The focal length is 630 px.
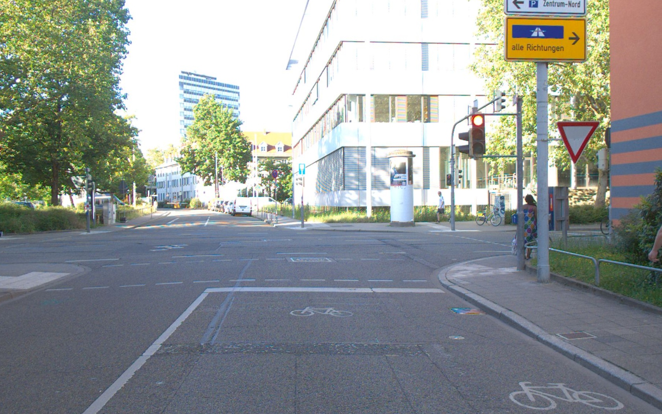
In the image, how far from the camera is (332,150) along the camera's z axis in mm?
51797

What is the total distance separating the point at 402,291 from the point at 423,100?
38.4m

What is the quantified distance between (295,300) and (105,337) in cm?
326

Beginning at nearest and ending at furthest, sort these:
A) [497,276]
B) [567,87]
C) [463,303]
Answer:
[463,303] < [497,276] < [567,87]

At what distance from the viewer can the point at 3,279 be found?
44.6 feet

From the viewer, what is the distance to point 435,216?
40785 mm

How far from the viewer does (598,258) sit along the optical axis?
1213 cm

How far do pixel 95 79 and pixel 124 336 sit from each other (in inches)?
1084

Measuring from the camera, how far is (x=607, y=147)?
18.8m

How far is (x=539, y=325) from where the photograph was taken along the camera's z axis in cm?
801

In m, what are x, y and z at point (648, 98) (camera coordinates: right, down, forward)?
(7.94, -2.60, 15.81)

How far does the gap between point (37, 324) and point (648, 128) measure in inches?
565

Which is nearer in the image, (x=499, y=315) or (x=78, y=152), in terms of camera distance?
(x=499, y=315)

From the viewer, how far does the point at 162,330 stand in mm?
7679

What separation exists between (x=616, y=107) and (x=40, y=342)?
1537 cm

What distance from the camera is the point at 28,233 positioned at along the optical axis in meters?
33.5

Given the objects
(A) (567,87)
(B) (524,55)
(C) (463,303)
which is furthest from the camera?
(A) (567,87)

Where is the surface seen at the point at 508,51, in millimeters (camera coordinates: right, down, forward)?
(3049, -2545, 10844)

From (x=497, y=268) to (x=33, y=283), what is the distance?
32.8 ft

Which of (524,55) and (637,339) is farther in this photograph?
(524,55)

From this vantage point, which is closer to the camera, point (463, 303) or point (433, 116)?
point (463, 303)

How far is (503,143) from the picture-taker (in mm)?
37903

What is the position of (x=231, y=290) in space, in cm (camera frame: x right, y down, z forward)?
(-174, 139, 1108)
